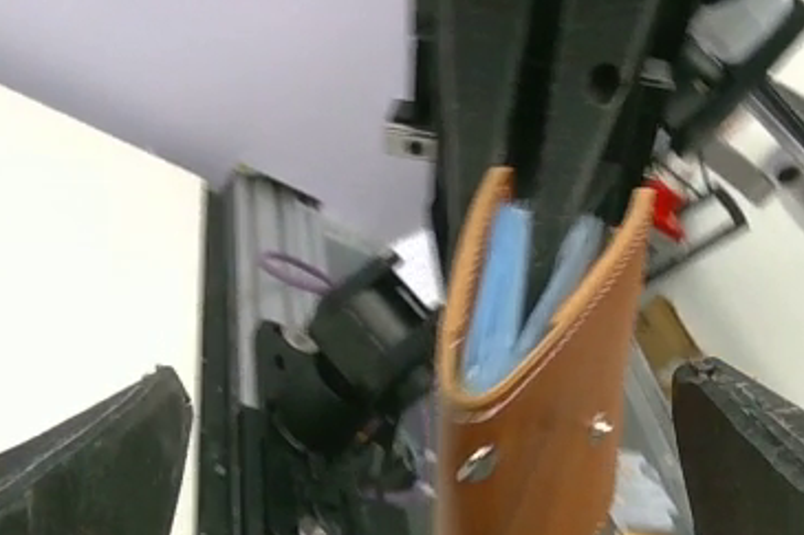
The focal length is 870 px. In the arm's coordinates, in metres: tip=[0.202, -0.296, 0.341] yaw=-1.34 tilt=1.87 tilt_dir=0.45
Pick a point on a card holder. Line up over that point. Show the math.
Card holder: at (531, 470)
Spot straight below the gripper: (433, 378)
Gap right in the image ≈ 0.024 m
Gap up in the image ≈ -0.005 m
Image right, in the arm's axes = (cos(yaw), sin(yaw)) = (cos(-1.34), sin(-1.34)) = (0.229, -0.973)
Image up, in the arm's axes = (-sin(yaw), cos(yaw)) = (0.973, 0.229)
Move = gap right · image right + gap up · image up = 0.024 · (0.229, -0.973) + (-0.005) · (0.973, 0.229) = (0.001, -0.024) m
Target = tip + move = (0.202, -0.296) + (0.001, -0.024) = (0.203, -0.320) m
Length of the move = √(0.001² + (-0.024)²) = 0.024 m
Already lined up (within 0.02 m)? 0.024 ≥ 0.02, so no
